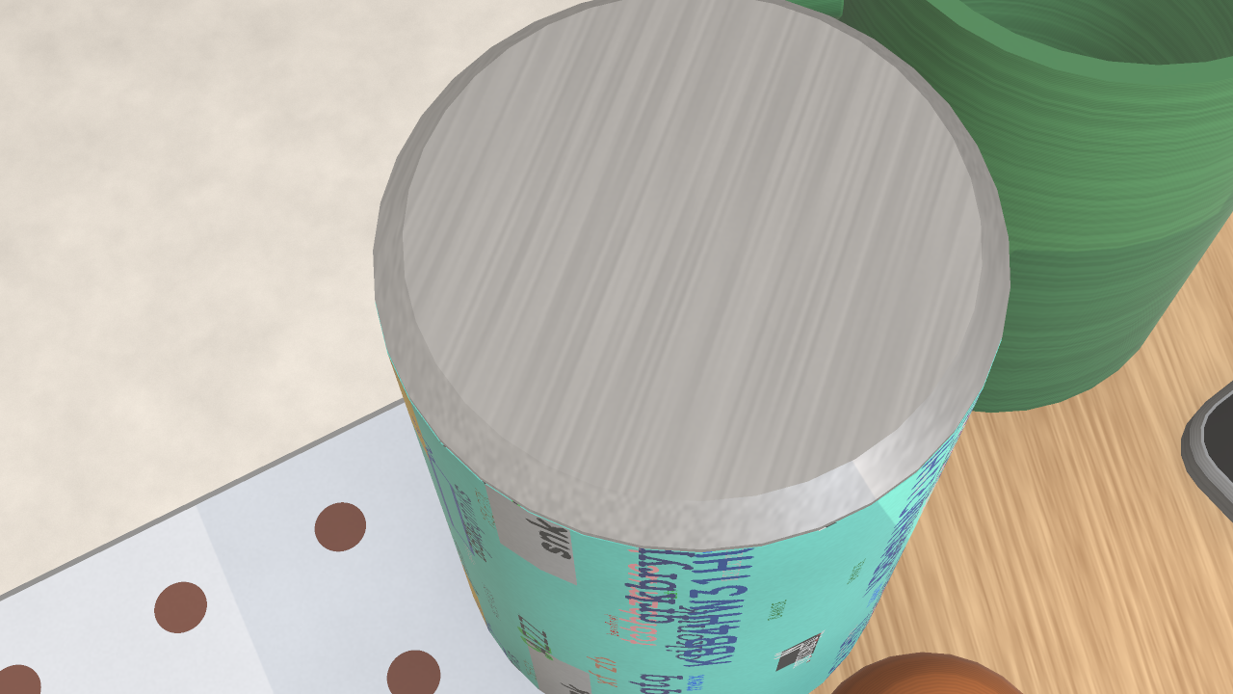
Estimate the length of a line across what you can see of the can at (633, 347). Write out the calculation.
True size ≈ 6.9 cm
Edges: (386, 347), (998, 347)
Size in the image = 998 − 386 = 612 px
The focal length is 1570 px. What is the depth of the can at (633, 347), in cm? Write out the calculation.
Depth = focal length × true size / size in the image = 1570 × 6.9 / 612 = 17.7 cm
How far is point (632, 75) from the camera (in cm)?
18.8
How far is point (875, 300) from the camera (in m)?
0.175
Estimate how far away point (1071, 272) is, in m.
0.238
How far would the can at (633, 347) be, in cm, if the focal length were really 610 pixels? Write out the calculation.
Depth = focal length × true size / size in the image = 610 × 6.9 / 612 = 6.9 cm
